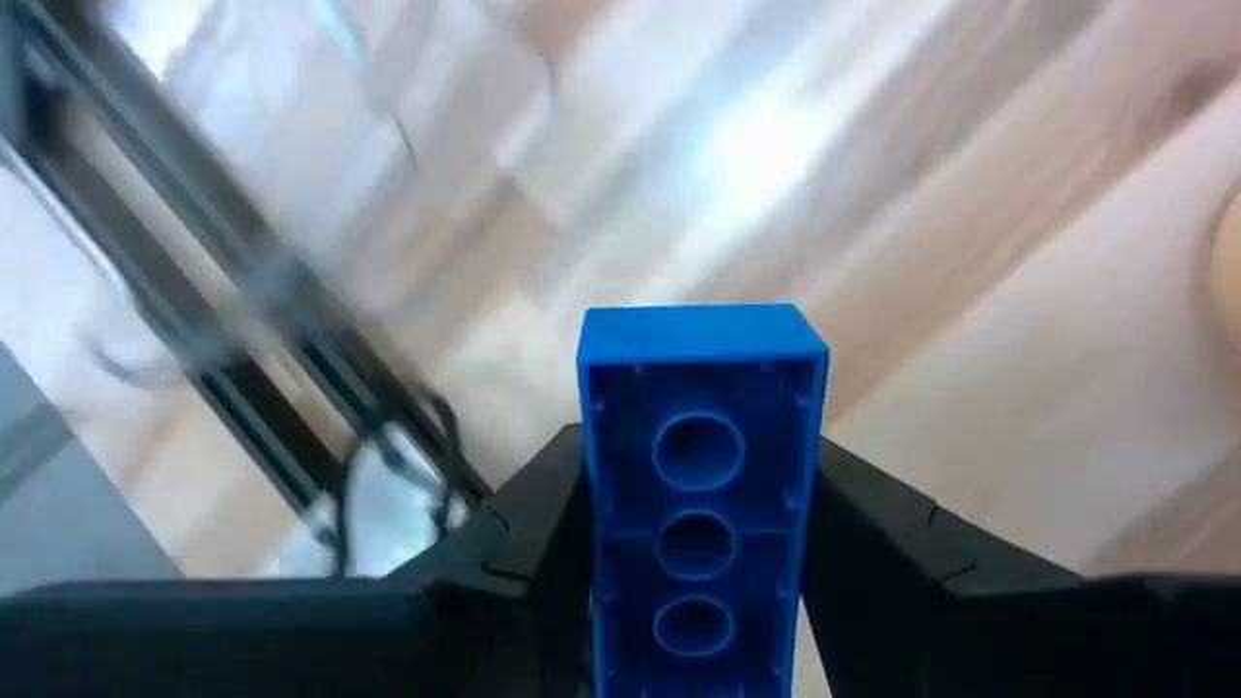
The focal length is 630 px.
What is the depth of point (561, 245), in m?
0.258
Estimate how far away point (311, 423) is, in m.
0.301
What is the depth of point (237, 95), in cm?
29.6
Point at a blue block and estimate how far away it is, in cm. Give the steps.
Position in the image: (702, 415)
Opposite edges: (592, 501), (809, 501)
Span in the image = 809 − 592 = 217 px
True span ≈ 2.9 cm
Distance from the camera = focal length × true span / span in the image = 630 × 2.9 / 217 = 8.4 cm
